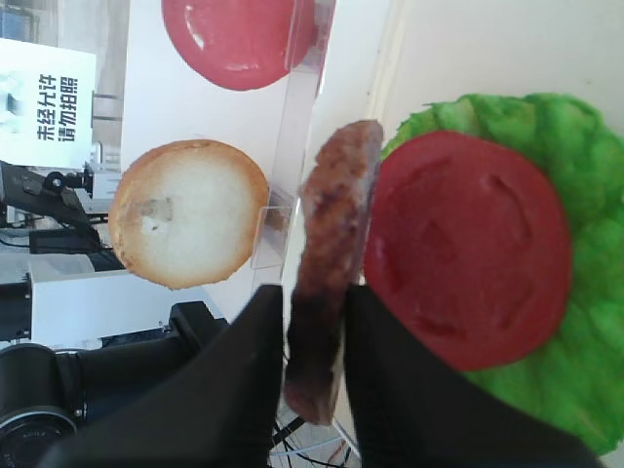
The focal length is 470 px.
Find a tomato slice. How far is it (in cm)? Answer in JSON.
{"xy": [232, 41], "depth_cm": 24.7}
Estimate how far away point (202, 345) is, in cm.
41.4
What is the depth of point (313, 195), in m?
0.110
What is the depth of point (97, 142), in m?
3.310
